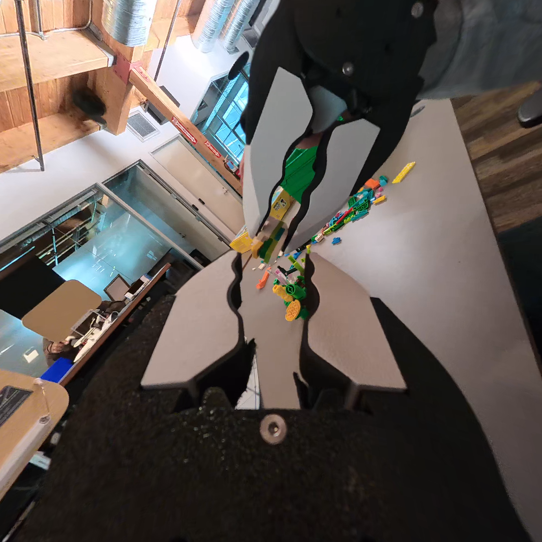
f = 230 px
Of the spot at [66, 98] and the spot at [347, 61], the one farther from the camera is the spot at [66, 98].
From where the picture was taken, the spot at [19, 238] is about 3.01 metres away.
The camera sees the spot at [63, 29] at a depth of 2.71 metres.
The spot at [185, 67] has a depth from the camera of 4.13 metres.
The spot at [283, 483] has a depth from the camera of 0.04 metres.
Measured from the camera, the spot at [332, 143] is 0.13 metres away.
The direct distance between the spot at [347, 61] and the spot at [63, 29] works out to 4.55 metres.
